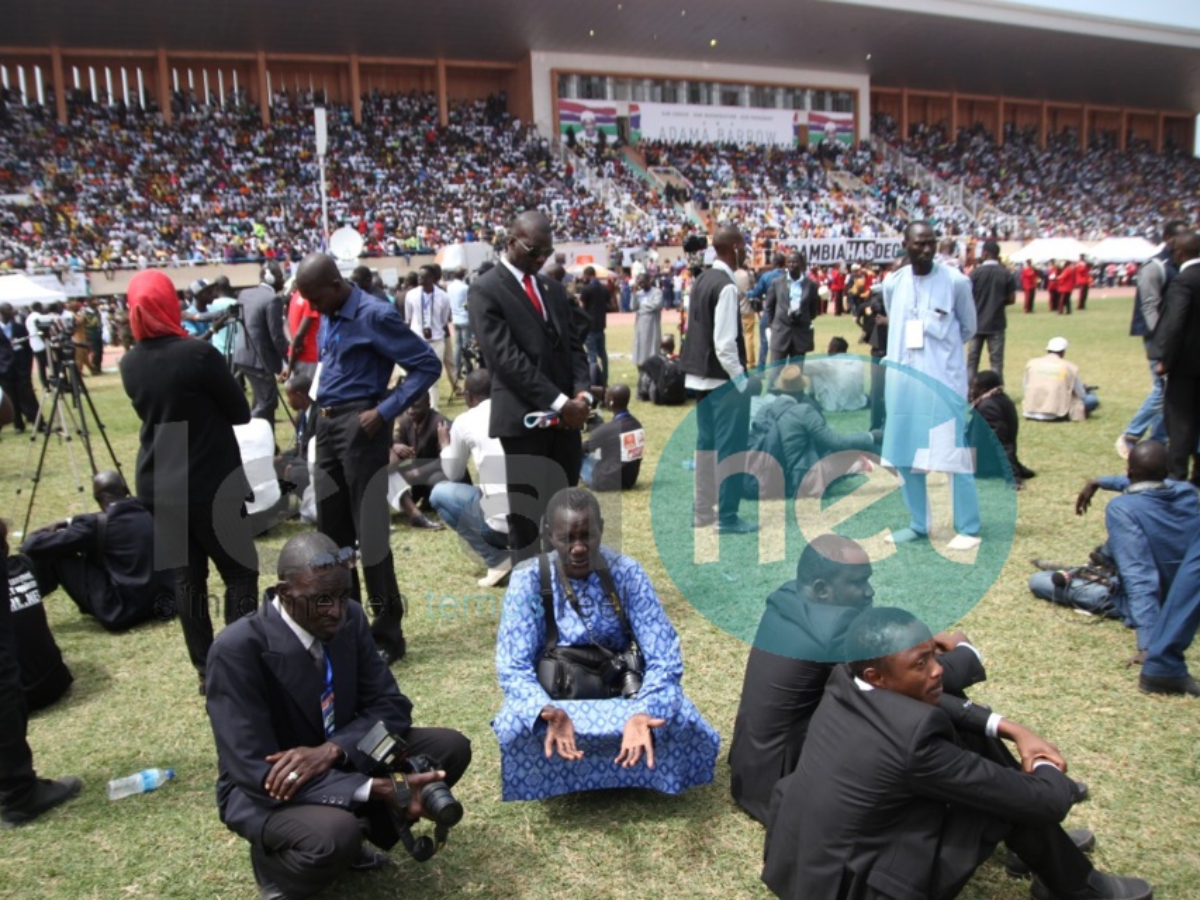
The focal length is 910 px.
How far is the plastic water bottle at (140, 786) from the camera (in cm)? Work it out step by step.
Edges: (107, 793), (173, 772)
Actual size ≈ 25.3 cm
Size in pixels = √((173 − 107)² + (793 − 772)²) = 69 px
Distance from the camera = focal length × actual size ÷ size in pixels = 910 × 25.3 ÷ 69 = 333.7 cm
